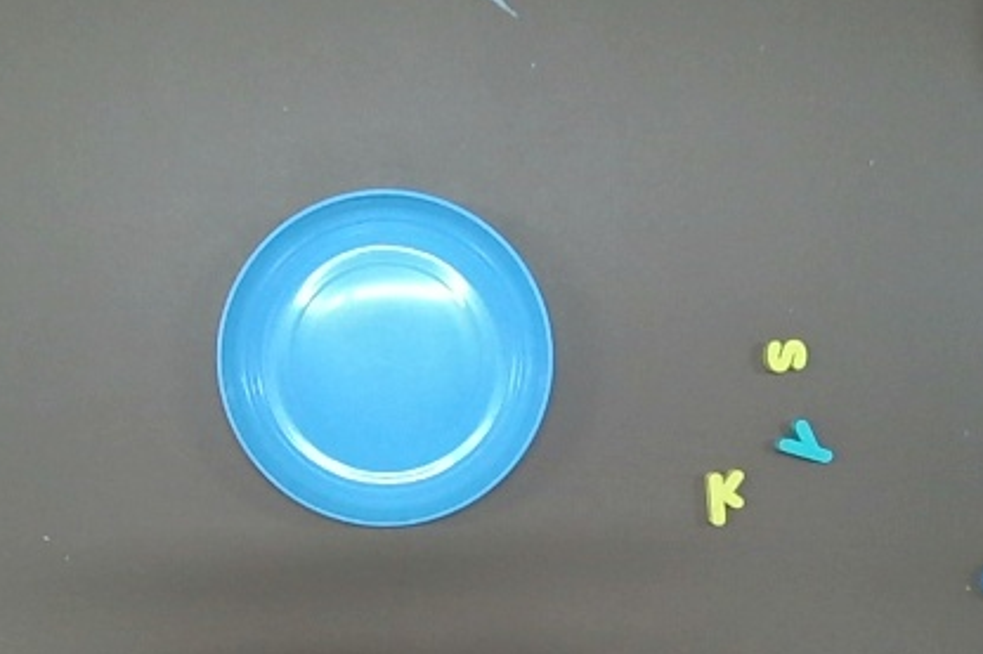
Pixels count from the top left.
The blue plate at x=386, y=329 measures 20cm across.
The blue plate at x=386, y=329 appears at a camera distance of 55cm.
